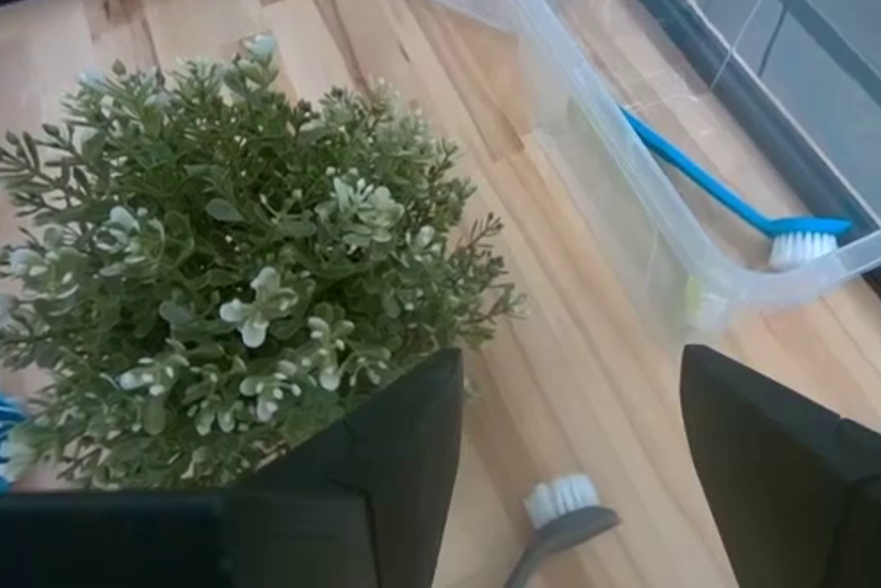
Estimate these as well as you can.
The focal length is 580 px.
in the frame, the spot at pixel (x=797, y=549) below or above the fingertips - Below
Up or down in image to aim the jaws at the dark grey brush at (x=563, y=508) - Down
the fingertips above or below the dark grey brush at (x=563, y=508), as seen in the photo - Above
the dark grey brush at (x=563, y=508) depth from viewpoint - 29.0 cm
